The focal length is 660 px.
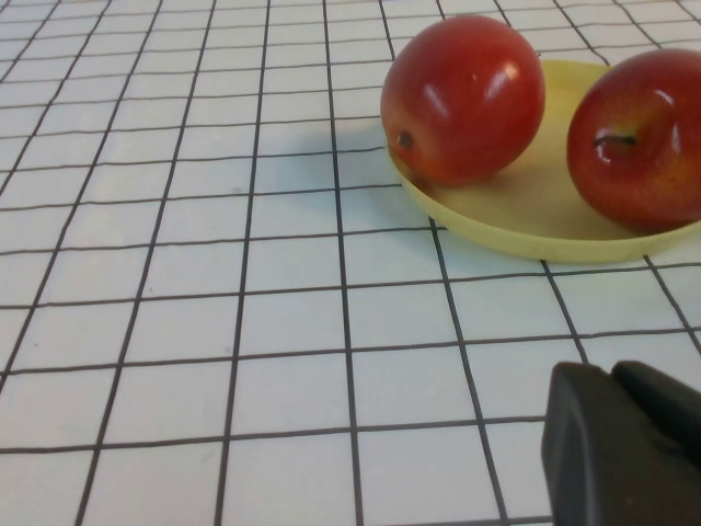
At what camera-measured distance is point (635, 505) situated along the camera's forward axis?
7.2 centimetres

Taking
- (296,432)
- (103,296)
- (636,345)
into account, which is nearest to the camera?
(296,432)

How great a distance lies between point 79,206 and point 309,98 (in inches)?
6.63

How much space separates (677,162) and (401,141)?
12.4 centimetres

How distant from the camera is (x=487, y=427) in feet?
0.816

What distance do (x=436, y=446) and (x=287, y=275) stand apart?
4.49 inches

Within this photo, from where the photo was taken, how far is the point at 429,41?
31.7 cm

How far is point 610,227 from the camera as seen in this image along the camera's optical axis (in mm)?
328

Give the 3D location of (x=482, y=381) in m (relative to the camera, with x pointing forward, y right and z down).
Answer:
(0.265, 0.055, 0.044)

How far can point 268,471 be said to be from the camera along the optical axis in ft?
0.786

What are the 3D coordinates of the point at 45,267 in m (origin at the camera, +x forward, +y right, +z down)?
(0.330, -0.149, -0.002)

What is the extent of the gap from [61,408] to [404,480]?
139 mm

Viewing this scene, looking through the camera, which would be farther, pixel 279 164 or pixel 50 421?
pixel 279 164

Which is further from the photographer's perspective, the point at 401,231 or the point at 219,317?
the point at 401,231

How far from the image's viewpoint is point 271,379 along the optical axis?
27.1 centimetres

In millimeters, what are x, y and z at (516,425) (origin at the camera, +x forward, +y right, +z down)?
(249, 64, 58)

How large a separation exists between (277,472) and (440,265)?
0.129 meters

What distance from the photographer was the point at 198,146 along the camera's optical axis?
409mm

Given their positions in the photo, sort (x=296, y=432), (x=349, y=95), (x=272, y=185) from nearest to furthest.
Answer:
(x=296, y=432) → (x=272, y=185) → (x=349, y=95)

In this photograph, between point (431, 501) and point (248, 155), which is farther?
point (248, 155)

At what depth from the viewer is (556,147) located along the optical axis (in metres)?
0.383

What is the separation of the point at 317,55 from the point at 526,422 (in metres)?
0.344

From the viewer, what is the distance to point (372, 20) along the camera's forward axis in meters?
0.542
